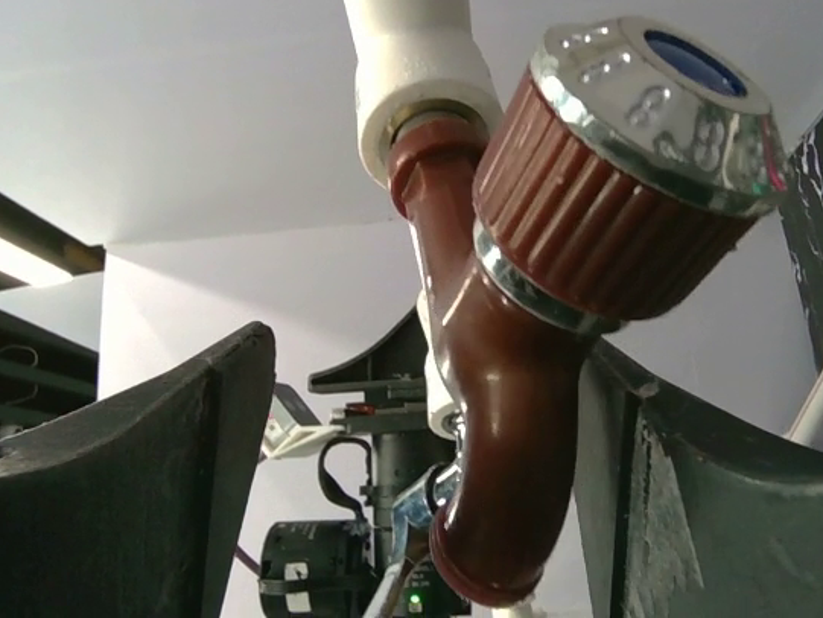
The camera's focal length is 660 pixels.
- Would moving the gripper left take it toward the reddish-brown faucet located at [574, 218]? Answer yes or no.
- no
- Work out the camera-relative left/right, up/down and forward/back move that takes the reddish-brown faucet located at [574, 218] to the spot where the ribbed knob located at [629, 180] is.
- right: 5mm / up: 4mm / back: 6mm
